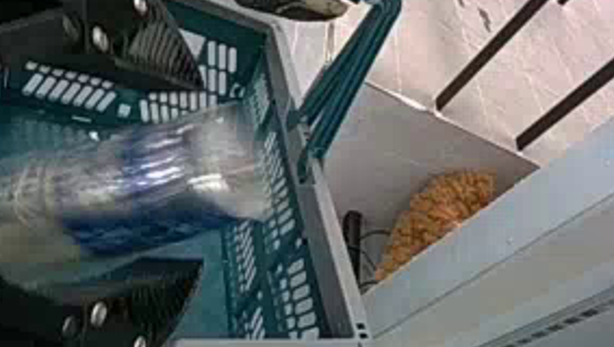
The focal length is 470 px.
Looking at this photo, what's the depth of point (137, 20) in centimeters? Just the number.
14.2
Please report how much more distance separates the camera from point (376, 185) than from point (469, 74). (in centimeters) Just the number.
24.7
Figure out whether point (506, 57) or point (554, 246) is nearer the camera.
point (554, 246)
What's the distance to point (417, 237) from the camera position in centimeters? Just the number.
112.9
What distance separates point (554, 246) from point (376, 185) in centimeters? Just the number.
111.6
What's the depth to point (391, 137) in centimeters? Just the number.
119.8
